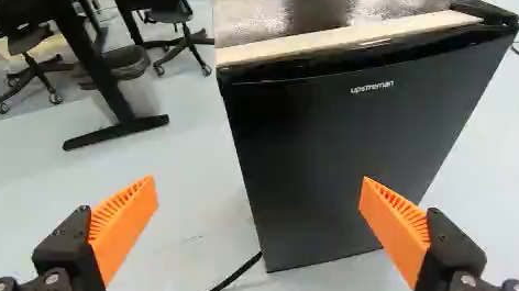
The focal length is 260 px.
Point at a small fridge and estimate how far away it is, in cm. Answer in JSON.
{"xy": [361, 146], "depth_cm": 50.9}
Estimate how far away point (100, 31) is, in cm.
249.4
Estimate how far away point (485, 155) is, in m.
1.146
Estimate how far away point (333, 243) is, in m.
0.801
